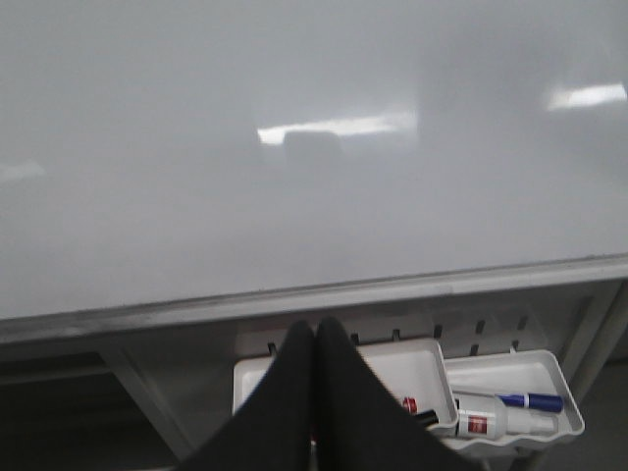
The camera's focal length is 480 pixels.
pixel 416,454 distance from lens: 6.3 centimetres
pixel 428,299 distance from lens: 36.2 centimetres
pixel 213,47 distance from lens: 29.4 centimetres
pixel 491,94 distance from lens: 31.2 centimetres
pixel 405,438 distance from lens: 6.8 centimetres
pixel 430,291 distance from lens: 34.7 centimetres
